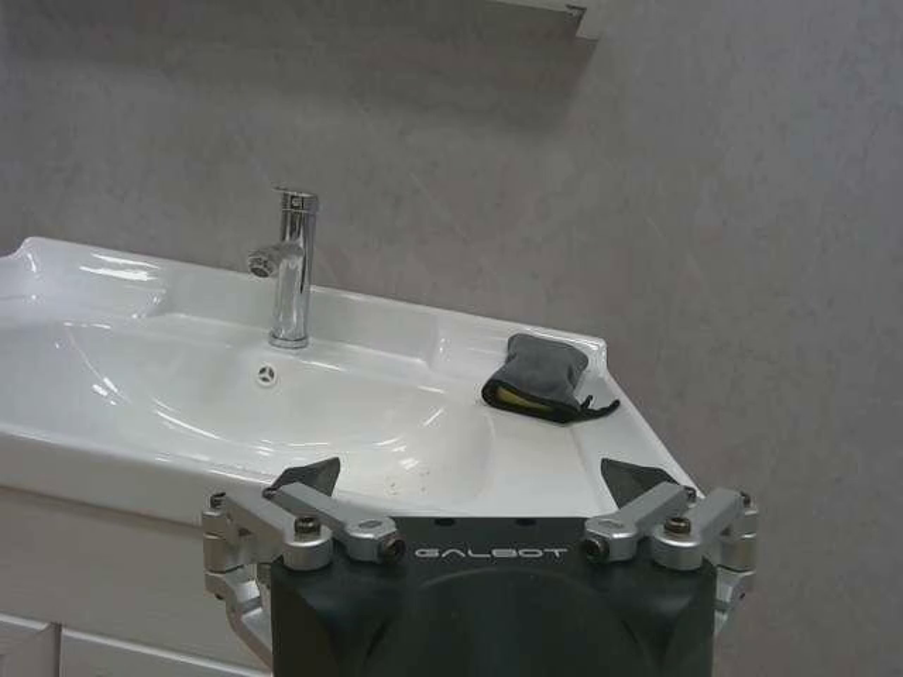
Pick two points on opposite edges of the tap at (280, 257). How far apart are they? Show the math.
Actual size ≈ 19.3 cm
Edges: (274, 345), (286, 189)
Apparent size = sqrt((286 - 274)^2 + (345 - 189)^2) = 156 px
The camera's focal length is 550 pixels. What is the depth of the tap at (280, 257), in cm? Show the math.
Distance from the camera = focal length * actual size / apparent size = 550 * 19.3 / 156 = 68.0 cm
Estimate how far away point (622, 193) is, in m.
0.698
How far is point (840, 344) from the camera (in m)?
0.714
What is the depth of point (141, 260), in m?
0.750
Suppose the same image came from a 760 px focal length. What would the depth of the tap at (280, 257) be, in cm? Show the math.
Distance from the camera = focal length * actual size / apparent size = 760 * 19.3 / 156 = 94.0 cm
